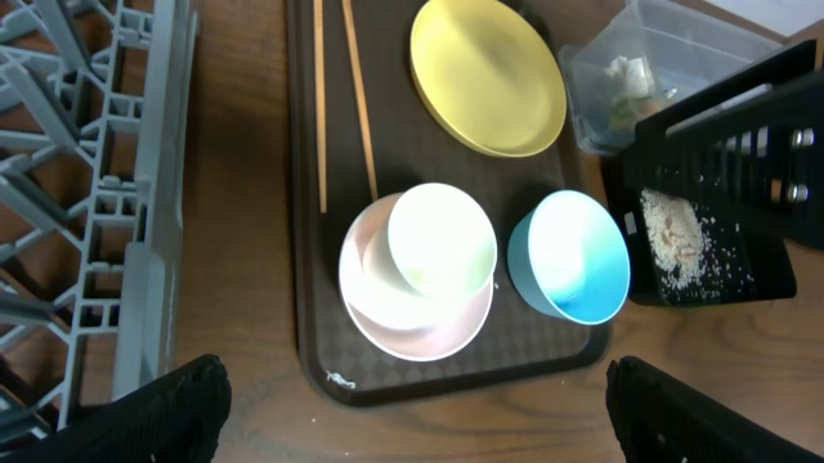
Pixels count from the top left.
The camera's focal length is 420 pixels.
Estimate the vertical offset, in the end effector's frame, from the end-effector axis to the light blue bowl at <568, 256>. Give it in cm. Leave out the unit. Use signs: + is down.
13.0
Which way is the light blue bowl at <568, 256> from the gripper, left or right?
right
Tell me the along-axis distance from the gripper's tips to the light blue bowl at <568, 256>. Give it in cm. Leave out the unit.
28.9
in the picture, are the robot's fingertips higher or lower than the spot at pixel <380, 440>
higher
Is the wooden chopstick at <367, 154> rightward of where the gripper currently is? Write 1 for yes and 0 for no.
0
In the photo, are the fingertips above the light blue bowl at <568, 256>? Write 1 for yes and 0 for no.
0
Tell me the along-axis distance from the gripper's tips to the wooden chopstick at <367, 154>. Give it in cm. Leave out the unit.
27.3
